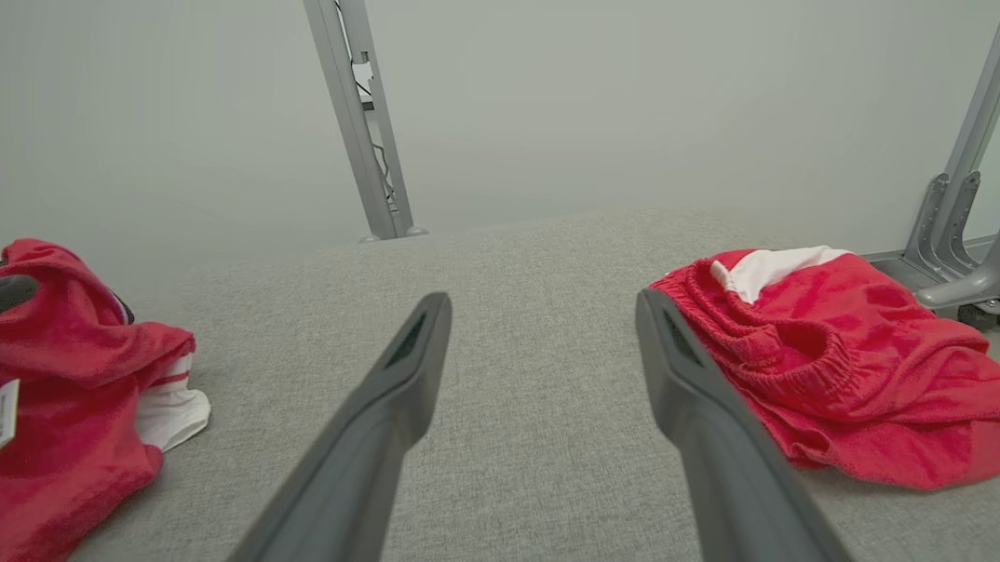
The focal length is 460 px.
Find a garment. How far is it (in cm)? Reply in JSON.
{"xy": [878, 393], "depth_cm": 19.2}
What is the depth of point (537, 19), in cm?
61.8
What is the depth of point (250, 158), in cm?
64.2
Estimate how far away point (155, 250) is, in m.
0.681
